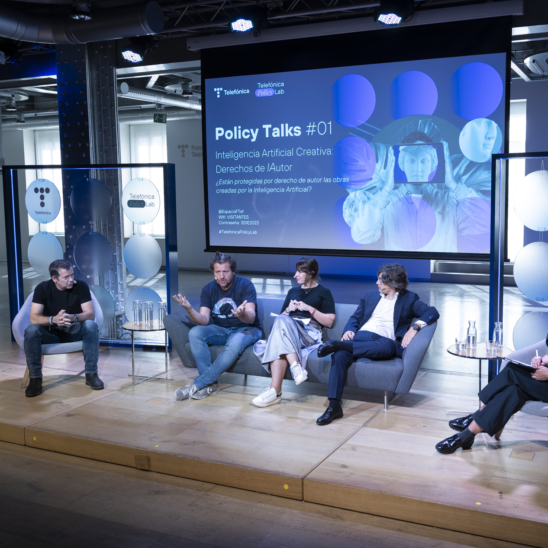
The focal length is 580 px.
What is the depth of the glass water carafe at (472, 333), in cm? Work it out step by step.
Edges: (472, 320), (472, 349)
Actual span ≈ 19.8 cm
Span in the image = 349 - 320 = 29 px
Distance from the camera = focal length × actual span / span in the image = 580 × 19.8 / 29 = 396.0 cm
